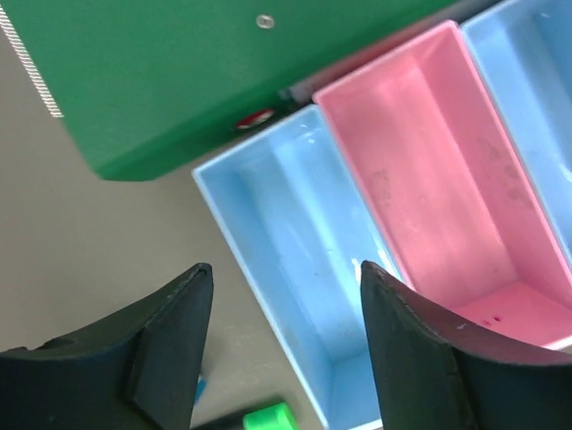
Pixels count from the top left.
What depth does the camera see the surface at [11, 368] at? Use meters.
Estimated at 0.04 m.
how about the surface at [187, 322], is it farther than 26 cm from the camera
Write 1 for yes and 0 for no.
0
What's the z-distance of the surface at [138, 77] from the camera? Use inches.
About 7 in.
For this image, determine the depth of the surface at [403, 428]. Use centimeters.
Somewhere near 9 cm.
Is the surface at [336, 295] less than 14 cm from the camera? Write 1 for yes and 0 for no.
0
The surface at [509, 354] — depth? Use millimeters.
It's 61 mm away.
